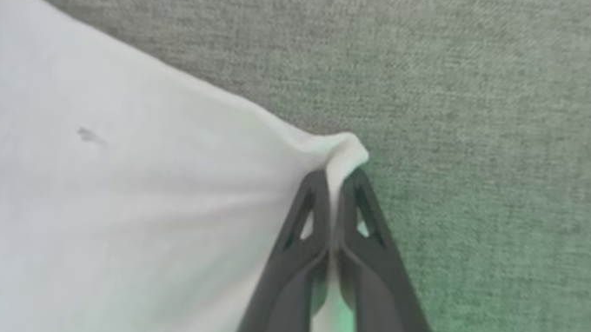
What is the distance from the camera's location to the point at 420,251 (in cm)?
9.8

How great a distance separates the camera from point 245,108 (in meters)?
0.089

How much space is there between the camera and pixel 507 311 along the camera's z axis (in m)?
0.099

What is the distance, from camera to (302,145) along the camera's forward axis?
0.292 ft

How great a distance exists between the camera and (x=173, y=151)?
0.090 meters

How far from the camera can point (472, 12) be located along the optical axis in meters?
0.091

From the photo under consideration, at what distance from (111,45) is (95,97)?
0.037ft

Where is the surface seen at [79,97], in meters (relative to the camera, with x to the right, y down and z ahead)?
(-0.044, -0.014, 0.089)

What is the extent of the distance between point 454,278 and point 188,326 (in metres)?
0.058

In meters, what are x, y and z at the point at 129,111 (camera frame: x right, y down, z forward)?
(-0.034, -0.011, 0.089)

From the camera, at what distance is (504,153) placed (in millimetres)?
94

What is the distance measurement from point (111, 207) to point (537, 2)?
10.3 cm

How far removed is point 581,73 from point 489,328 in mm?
62

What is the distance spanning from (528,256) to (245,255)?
0.063 meters

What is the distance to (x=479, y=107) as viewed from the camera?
3.66 inches

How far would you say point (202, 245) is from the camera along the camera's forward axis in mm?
92

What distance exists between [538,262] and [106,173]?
0.096m

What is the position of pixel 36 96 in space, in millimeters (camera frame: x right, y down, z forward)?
(-53, -14, 89)
